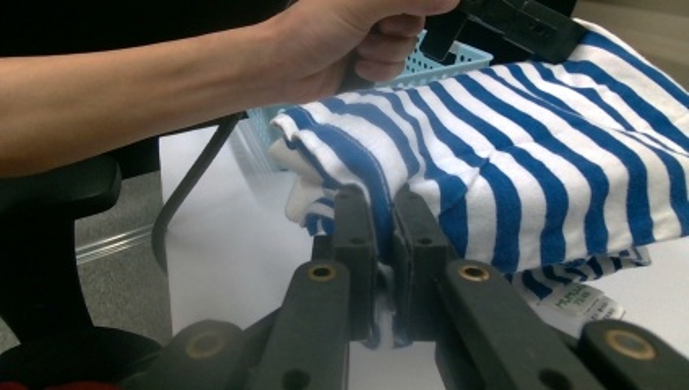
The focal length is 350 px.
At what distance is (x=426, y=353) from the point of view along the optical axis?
0.229 m

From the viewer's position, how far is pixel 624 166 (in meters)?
0.121

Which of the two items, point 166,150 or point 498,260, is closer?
point 498,260

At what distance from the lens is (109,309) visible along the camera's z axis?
3.462 ft

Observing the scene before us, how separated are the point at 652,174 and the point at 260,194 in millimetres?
309

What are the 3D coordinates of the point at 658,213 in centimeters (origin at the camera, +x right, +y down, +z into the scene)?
(11.1, 0.7, 12.4)

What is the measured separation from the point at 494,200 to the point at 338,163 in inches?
2.04

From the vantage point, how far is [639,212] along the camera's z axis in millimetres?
123

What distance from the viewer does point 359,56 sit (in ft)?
0.781

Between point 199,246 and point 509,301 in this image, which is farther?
point 199,246

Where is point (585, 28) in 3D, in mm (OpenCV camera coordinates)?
(143, -98, 208)

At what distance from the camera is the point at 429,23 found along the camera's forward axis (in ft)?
0.753

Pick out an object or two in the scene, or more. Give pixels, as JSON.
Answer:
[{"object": "small white label", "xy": [580, 298]}]

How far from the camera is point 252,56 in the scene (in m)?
0.220

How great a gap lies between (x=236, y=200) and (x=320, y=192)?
25.0cm

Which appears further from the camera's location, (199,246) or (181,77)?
(199,246)

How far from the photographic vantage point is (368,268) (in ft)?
0.252

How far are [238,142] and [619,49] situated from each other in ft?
1.250
